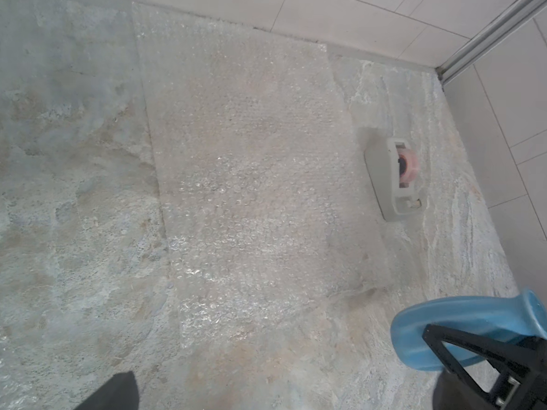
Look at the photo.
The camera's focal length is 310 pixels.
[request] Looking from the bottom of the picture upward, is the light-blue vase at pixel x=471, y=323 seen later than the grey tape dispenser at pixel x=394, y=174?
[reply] No
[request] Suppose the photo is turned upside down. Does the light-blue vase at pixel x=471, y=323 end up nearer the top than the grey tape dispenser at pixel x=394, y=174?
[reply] Yes
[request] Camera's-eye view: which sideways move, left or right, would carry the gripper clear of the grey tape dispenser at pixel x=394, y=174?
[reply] Left
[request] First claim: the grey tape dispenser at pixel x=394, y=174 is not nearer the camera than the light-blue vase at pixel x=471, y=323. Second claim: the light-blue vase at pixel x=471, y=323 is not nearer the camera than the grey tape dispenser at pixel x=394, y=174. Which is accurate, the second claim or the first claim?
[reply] The first claim
